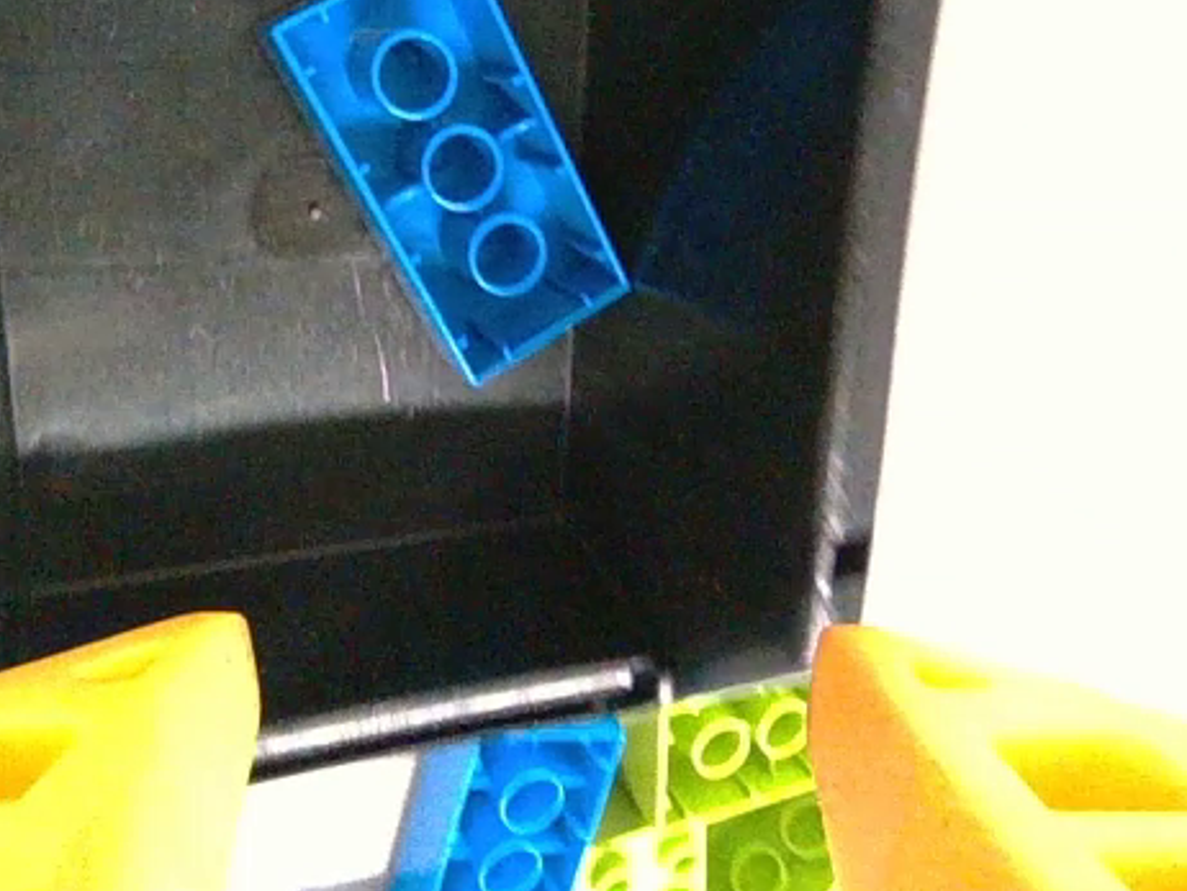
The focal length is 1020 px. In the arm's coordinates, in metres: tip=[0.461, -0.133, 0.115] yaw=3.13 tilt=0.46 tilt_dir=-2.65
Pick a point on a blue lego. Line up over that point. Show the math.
Blue lego: at (404, 62)
Spot straight below the gripper: (322, 379)
Gap right in the picture: about 0.011 m
Gap up in the picture: about 0.054 m
Picture right, in the arm's axes = (cos(yaw), sin(yaw)) = (cos(3.13), sin(3.13)) = (-1.000, 0.012)
Picture up, in the arm's axes = (-sin(yaw), cos(yaw)) = (-0.012, -1.000)
Move = gap right * picture right + gap up * picture up = 0.011 * (-1.000, 0.012) + 0.054 * (-0.012, -1.000) = (-0.012, -0.054) m
New position = tip + move = (0.461, -0.133) + (-0.012, -0.054) = (0.449, -0.187) m
Distance to move = sqrt((-0.012)^2 + (-0.054)^2) = 0.055 m
Lined up before the move (within 0.02 m)? 0.055 >= 0.02, so no
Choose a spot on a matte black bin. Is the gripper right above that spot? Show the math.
Matte black bin: at (91, 368)
Spot straight below the gripper: (322, 379)
Gap right in the picture: about -0.038 m
Gap up in the picture: about 0.006 m
Picture right, in the arm's axes = (cos(yaw), sin(yaw)) = (cos(3.13), sin(3.13)) = (-1.000, 0.012)
Picture up, in the arm's axes = (-sin(yaw), cos(yaw)) = (-0.012, -1.000)
Move = gap right * picture right + gap up * picture up = -0.038 * (-1.000, 0.012) + 0.006 * (-0.012, -1.000) = (0.038, -0.006) m
New position = tip + move = (0.461, -0.133) + (0.038, -0.006) = (0.499, -0.139) m
Distance to move = sqrt(0.038^2 + (-0.006)^2) = 0.038 m
Lined up (within 0.02 m)? 0.038 >= 0.02, so no
